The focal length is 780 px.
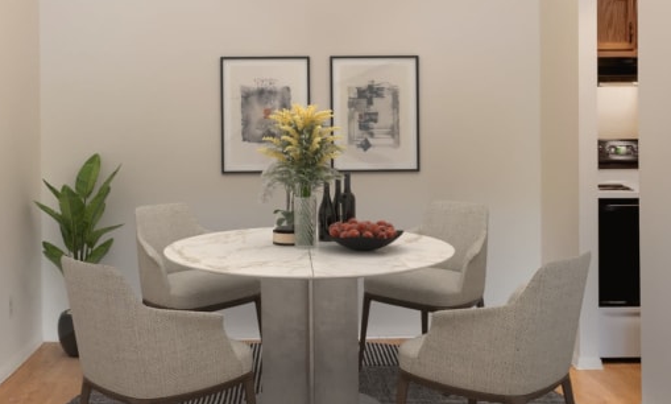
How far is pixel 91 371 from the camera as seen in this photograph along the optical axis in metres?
2.75

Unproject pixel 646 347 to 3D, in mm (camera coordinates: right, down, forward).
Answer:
(1408, 660, 3646)

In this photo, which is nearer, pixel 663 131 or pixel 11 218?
pixel 663 131

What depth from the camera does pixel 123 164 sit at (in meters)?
4.79

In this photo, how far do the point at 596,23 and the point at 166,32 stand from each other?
8.26 ft

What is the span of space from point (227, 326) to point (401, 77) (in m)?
1.93

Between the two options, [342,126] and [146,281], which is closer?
[146,281]

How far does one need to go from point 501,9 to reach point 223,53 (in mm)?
1763

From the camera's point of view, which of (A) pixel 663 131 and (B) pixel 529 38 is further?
(B) pixel 529 38

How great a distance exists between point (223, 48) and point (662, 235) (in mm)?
2734

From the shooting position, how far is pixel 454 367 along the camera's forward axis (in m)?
2.79

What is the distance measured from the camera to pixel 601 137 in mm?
4753

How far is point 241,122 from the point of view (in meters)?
4.82

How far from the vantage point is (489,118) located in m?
4.92

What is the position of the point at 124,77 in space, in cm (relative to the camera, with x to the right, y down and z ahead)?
(-132, -78, 476)

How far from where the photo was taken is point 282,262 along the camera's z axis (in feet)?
10.2

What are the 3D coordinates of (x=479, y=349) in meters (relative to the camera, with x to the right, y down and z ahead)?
(0.49, 0.51, 2.73)

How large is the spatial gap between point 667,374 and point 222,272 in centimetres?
199

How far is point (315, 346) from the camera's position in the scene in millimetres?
3500

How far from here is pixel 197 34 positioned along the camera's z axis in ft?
15.7

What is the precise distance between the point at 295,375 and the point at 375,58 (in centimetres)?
220
